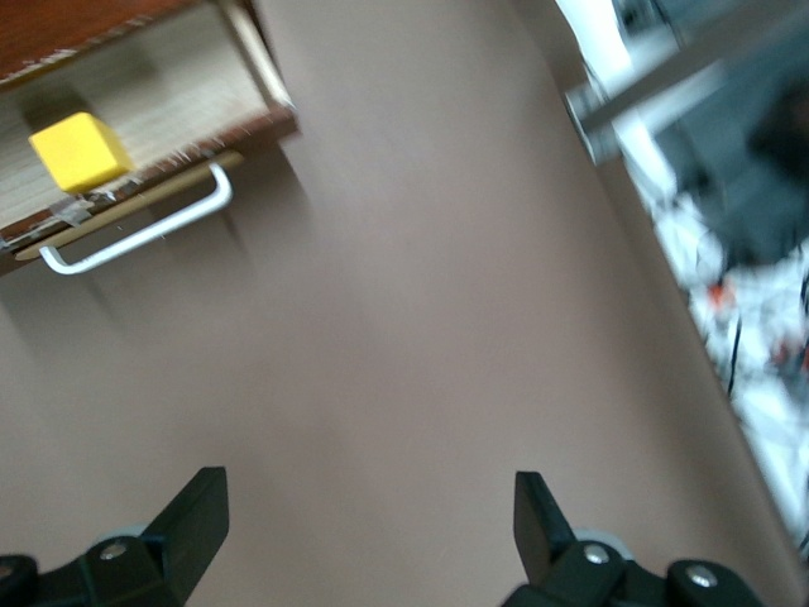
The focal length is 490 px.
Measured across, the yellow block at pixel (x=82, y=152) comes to 0.058 m.
